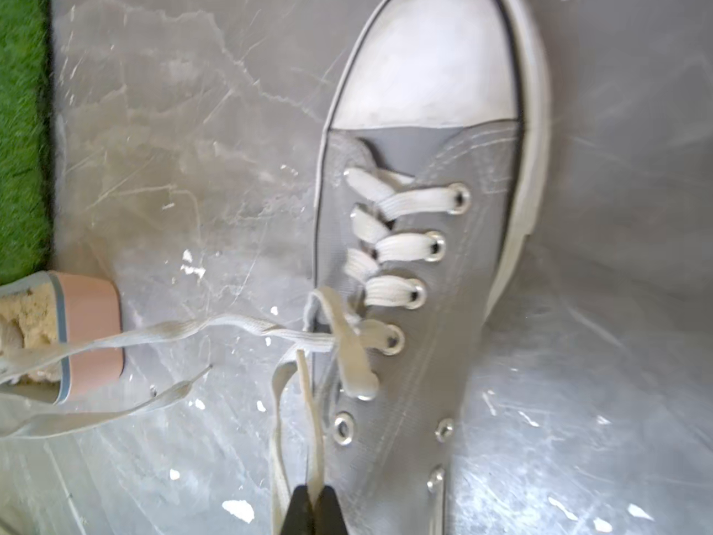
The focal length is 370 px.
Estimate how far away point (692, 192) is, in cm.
12.5
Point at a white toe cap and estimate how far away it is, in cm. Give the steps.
Location: (433, 73)
Edges: (355, 51), (511, 48)
Size in pixels = √((511 − 355)² + (51 − 48)²) = 156 px
Physical size ≈ 5.6 cm
Distance = focal length × physical size / size in pixels = 370 × 5.6 / 156 = 13.3 cm
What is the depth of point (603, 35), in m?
0.136
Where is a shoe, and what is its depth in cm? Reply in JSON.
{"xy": [437, 123], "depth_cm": 12.6}
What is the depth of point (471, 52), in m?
0.121
